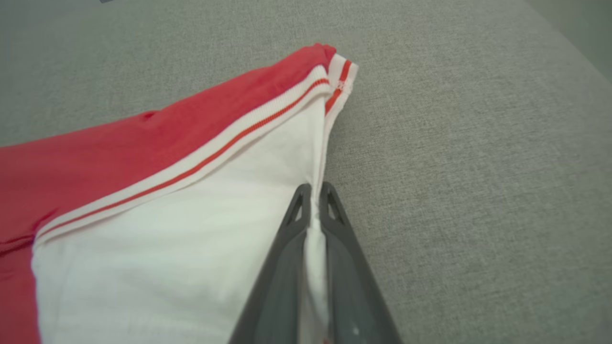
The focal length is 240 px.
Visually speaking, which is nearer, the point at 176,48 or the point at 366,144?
the point at 366,144

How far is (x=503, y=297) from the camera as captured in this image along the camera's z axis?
0.337 feet

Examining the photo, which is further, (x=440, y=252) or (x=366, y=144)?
(x=366, y=144)

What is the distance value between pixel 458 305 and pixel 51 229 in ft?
0.70

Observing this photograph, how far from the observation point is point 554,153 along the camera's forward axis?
129 mm

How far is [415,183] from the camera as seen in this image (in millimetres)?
127

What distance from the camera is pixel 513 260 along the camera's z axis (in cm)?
10.8

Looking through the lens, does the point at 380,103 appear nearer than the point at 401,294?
No

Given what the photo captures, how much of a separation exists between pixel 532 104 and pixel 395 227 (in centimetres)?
12.5

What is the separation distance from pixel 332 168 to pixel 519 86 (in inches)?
5.52

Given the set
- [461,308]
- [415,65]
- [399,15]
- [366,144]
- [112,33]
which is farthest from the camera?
[112,33]

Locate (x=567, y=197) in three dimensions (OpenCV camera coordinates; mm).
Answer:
(139, 14, 118)

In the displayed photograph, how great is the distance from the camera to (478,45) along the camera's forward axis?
0.17 metres

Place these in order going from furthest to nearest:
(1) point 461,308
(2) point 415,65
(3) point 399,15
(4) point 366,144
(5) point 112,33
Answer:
(5) point 112,33 → (3) point 399,15 → (2) point 415,65 → (4) point 366,144 → (1) point 461,308

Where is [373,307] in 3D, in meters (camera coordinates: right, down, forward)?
(0.016, 0.032, 0.055)

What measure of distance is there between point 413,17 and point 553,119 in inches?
4.86

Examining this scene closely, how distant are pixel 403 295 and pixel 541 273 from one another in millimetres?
67

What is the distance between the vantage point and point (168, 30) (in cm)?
20.7

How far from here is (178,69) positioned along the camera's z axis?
0.18 m

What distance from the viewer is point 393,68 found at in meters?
0.16

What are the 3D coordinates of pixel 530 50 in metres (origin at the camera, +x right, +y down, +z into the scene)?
(0.167, -0.090, 0.166)

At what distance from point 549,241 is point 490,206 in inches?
1.21

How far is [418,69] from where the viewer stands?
0.16 metres
